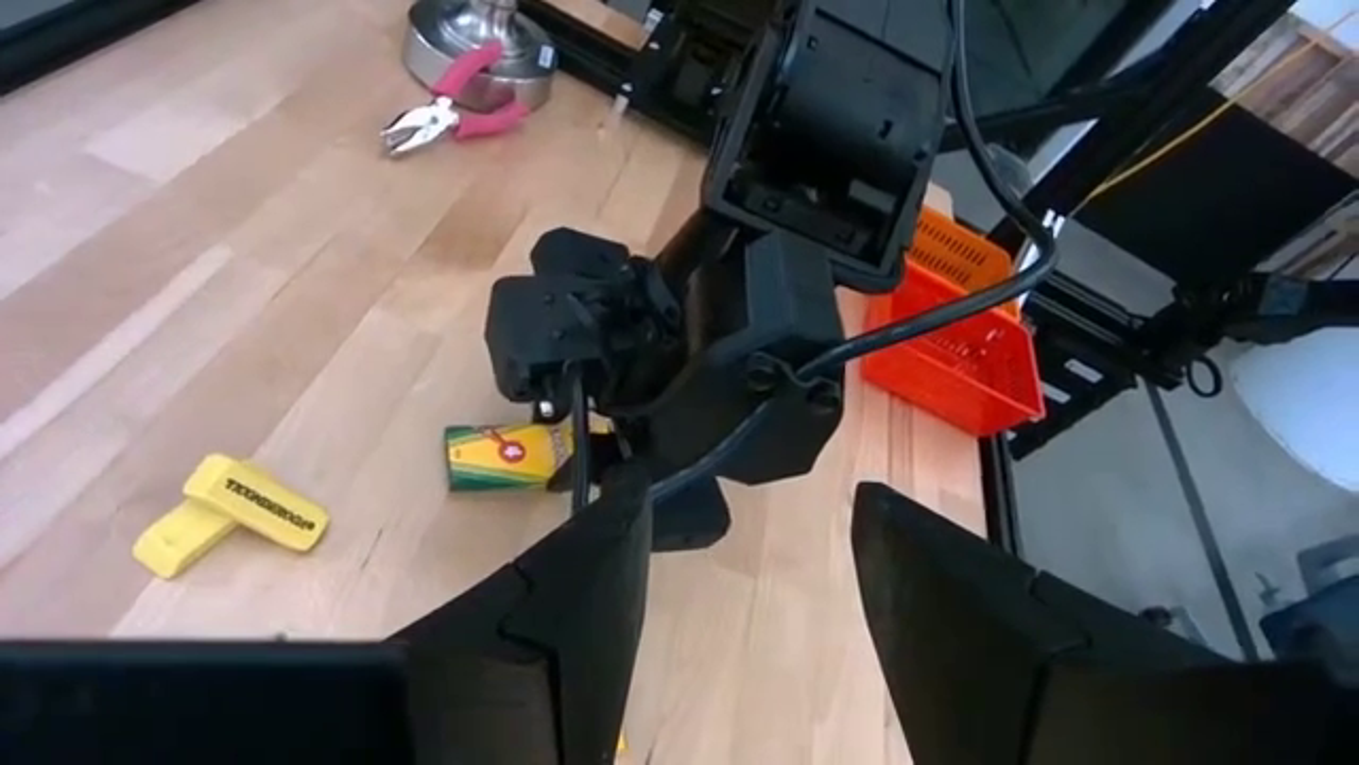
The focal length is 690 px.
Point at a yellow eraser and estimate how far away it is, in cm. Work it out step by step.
Pixel: (228, 485)
Endpoints: (244, 526), (270, 477)
Size in the image = sqrt((270 - 244)^2 + (526 - 477)^2) = 55 px
Actual size: about 2.4 cm
Distance = focal length * actual size / size in the image = 690 * 2.4 / 55 = 30.1 cm
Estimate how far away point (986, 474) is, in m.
0.583
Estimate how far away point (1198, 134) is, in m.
3.074
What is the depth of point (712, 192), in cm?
24.6
